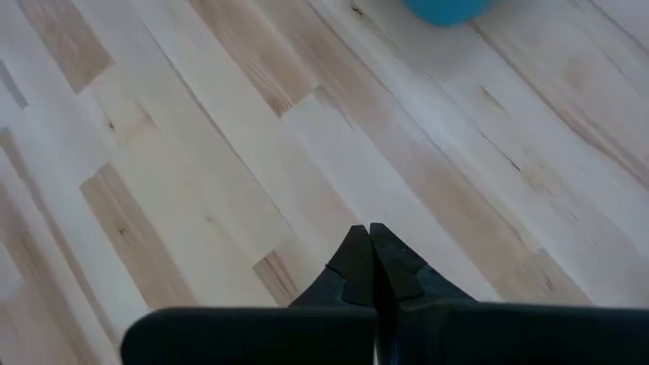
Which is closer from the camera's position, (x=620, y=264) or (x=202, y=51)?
(x=620, y=264)

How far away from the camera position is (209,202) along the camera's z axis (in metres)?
0.266

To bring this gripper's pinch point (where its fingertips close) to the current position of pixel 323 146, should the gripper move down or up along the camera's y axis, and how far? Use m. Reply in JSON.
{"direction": "up", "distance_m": 0.048}

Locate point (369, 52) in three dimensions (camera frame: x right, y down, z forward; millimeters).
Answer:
(33, -104, 258)

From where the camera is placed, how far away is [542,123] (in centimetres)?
23.2

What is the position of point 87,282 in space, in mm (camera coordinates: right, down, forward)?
(-204, 83, 276)

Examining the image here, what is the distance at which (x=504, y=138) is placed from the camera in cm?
23.5

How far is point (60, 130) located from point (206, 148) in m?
0.148

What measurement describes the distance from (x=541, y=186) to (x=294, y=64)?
20.5 cm

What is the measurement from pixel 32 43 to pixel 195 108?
189mm

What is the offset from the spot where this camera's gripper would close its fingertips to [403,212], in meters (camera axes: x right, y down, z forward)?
(0.045, 0.002, 0.132)

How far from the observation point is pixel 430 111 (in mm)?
245

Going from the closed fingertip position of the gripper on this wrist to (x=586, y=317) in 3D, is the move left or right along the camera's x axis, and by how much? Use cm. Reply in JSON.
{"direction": "right", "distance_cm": 1.7}

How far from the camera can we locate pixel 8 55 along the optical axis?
31.7 cm

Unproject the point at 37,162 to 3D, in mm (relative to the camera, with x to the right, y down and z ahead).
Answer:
(-266, -21, 298)

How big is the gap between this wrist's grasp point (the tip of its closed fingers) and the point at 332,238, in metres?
0.140

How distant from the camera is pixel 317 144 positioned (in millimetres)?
257

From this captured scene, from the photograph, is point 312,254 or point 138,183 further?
point 138,183

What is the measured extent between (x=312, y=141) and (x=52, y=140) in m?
0.244

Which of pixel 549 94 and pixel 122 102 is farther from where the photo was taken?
pixel 122 102

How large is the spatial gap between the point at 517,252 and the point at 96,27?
0.404 meters

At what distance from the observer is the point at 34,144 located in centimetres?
30.1

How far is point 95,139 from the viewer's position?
29.0 cm

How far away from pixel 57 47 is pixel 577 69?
443mm

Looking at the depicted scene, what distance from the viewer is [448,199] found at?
23.6 centimetres
